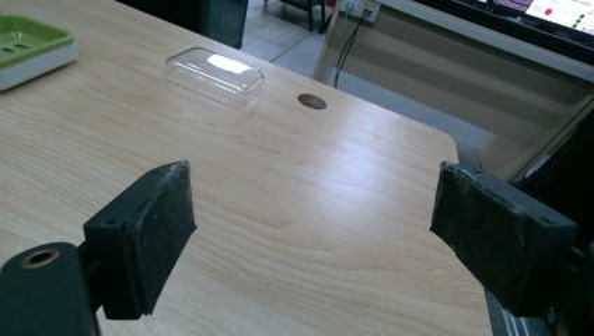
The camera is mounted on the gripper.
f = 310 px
**how far away is the table at [315, 210] from the spot at pixel [258, 90]
Use cm. Leave out the unit.**
25.1

**What depth would a depth sensor at the camera report for the table at [315, 210] in cm? Leave out the unit.**
33.2

**For the spot at pixel [533, 42] and the spot at pixel [258, 90], whose distance to the camera is larger?**
spot at pixel [533, 42]

**Between the spot at pixel [171, 87] and the spot at pixel [507, 98], which is further from where the shot was taken?**
spot at pixel [507, 98]

**What distance separates the spot at pixel [563, 55] from the camera in cm? Leave out the unit.**
120.1

**Need to know how much deeper the spot at pixel [46, 51] is than the spot at pixel [102, 185]. Use cm. Leave out the unit.**
8.1

**What is the true 3D distance from the spot at pixel [563, 55] to the spot at pixel [46, 51] in cm? Leave out the unit.**
162.8

